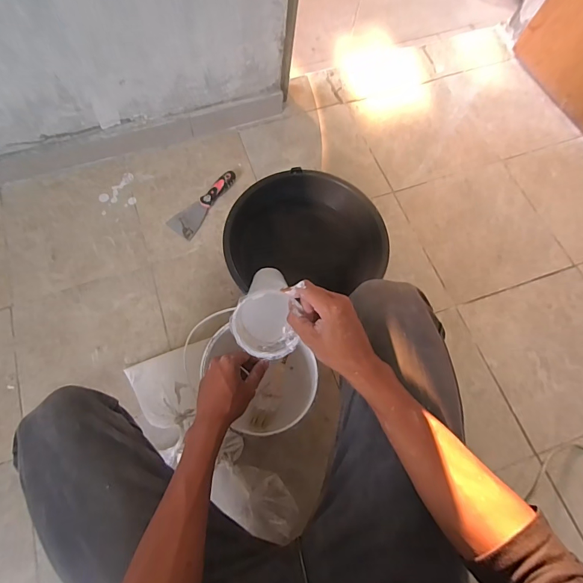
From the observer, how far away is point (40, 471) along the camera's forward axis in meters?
0.40

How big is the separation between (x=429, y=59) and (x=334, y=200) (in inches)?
26.00

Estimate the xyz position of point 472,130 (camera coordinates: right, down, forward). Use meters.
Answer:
(0.444, -0.404, 0.956)

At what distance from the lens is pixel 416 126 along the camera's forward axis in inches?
37.16

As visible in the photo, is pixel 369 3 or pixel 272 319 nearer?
pixel 272 319

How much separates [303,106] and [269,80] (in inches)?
5.15

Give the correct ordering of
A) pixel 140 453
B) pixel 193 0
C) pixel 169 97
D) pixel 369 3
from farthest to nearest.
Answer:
1. pixel 369 3
2. pixel 169 97
3. pixel 193 0
4. pixel 140 453

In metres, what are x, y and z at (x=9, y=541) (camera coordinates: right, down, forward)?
(-0.479, 0.422, 0.603)

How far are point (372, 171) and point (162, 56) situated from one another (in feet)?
1.72

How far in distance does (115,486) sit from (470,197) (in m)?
0.89

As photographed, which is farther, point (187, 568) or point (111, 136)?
point (111, 136)

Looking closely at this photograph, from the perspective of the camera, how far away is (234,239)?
61.8cm

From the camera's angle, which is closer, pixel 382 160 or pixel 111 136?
pixel 111 136

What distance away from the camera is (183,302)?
2.478ft

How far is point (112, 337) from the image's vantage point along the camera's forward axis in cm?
71.4

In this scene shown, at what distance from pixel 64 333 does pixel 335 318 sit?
1.894 feet

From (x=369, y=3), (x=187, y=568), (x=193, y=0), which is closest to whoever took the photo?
(x=187, y=568)

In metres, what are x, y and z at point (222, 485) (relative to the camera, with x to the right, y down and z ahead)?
(-0.125, 0.337, 0.660)

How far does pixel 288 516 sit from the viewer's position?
2.124 feet

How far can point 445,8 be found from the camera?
1169mm

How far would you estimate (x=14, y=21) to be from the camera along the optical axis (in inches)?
20.28

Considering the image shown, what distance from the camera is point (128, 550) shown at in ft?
1.25

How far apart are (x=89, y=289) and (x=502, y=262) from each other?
0.88 meters
